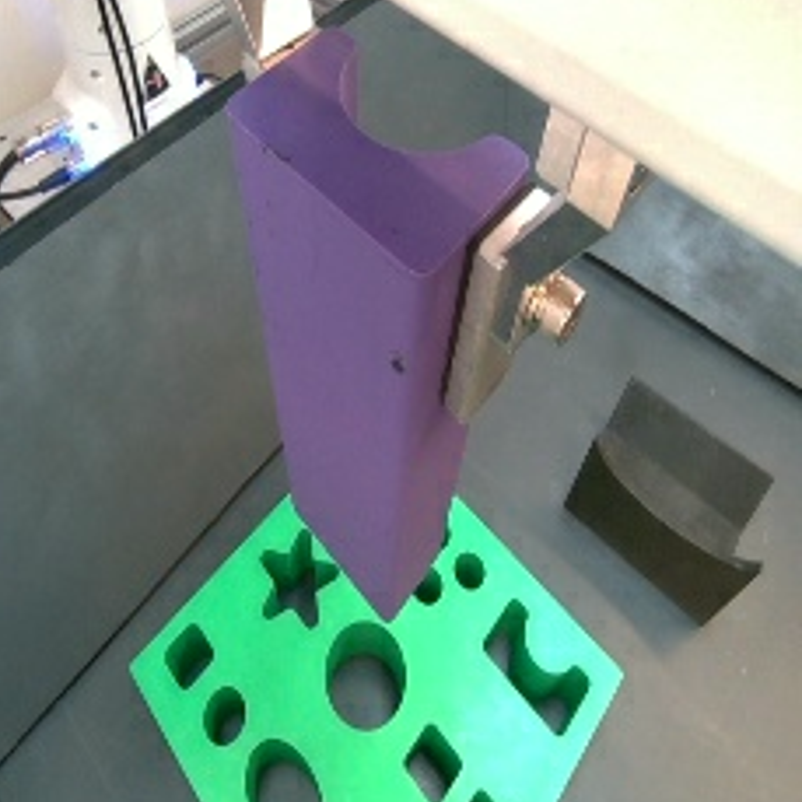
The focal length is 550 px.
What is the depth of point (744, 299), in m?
0.524
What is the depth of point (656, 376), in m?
0.526
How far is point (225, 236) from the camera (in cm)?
45.8
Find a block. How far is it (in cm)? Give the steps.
Location: (492, 695)
Opposite edges: (134, 670), (618, 670)
Size in pixels = 618 - 134 = 484 px
Actual size ≈ 31.4 cm
Distance = focal length * actual size / size in pixels = 550 * 31.4 / 484 = 35.7 cm
